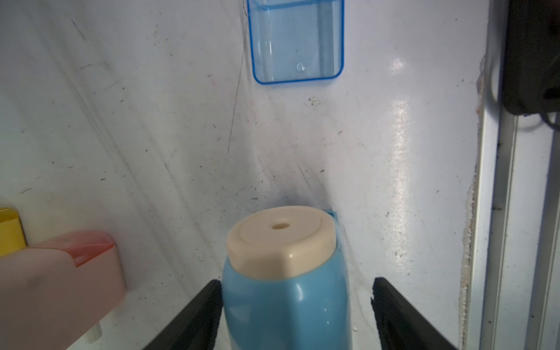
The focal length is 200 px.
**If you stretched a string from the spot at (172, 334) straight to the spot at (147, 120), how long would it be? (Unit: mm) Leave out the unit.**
138

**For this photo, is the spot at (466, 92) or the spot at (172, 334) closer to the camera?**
spot at (172, 334)

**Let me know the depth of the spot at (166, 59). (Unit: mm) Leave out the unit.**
136

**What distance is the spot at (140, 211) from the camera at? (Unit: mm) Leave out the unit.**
163

